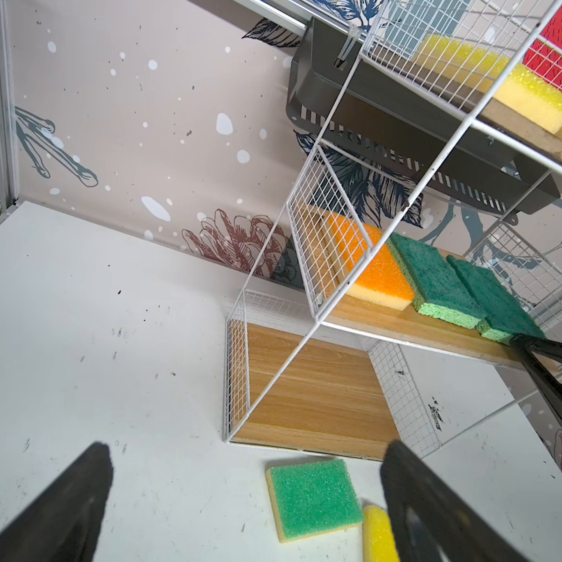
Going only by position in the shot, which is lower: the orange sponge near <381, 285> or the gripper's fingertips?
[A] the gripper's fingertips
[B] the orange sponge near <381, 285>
A
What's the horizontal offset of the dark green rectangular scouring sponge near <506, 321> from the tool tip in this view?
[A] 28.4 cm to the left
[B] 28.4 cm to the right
B
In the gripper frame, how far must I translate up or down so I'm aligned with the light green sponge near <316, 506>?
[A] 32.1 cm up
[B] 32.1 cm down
B
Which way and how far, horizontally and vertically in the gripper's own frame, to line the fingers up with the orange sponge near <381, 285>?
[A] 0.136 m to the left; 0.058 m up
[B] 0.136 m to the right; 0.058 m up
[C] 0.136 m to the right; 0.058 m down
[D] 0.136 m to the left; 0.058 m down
C
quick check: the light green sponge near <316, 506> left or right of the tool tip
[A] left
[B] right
B
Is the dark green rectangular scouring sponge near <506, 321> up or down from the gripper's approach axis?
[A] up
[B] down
B
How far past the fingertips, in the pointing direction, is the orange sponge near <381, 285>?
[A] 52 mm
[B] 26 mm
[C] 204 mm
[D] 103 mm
C
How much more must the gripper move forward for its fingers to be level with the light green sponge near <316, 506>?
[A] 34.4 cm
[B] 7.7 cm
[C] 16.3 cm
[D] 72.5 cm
C
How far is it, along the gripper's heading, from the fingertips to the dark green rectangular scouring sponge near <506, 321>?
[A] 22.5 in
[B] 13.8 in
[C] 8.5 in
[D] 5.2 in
C
